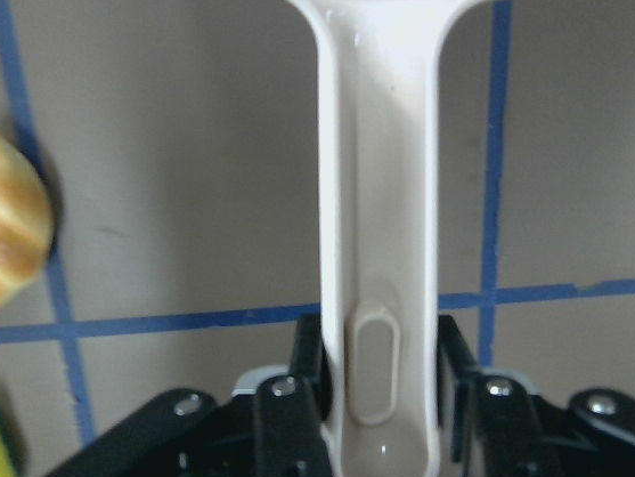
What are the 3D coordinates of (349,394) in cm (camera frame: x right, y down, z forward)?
(0.9, 4.5, 15.5)

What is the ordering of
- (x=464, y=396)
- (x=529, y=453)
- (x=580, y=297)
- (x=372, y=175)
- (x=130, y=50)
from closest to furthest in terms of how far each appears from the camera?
(x=529, y=453) < (x=464, y=396) < (x=372, y=175) < (x=130, y=50) < (x=580, y=297)

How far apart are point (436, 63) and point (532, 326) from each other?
207mm

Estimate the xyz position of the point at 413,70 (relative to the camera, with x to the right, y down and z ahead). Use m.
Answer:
(0.026, -0.046, 0.143)

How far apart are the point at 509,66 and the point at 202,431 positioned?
0.228m

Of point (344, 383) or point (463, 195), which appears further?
point (463, 195)

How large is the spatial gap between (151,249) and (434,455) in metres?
0.176

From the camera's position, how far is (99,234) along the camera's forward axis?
26.5 cm

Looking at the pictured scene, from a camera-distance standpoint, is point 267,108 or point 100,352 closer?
point 267,108

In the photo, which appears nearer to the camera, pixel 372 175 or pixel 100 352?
pixel 372 175

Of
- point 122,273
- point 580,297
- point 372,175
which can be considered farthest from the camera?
point 580,297

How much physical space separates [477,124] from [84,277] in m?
0.210

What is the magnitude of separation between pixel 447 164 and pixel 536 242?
0.222 feet

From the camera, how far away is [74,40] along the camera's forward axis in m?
0.239

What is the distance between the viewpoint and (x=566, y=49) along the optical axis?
256 mm

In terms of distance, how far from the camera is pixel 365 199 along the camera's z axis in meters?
0.151

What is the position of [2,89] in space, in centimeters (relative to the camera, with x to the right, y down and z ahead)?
(-14.1, -6.7, 24.3)

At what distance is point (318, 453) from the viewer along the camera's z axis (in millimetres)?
88

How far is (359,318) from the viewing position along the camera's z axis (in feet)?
0.491

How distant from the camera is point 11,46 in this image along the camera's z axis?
23.8cm

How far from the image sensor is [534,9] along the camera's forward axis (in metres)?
0.249

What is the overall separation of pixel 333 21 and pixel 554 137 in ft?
0.563

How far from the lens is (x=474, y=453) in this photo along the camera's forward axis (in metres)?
0.096
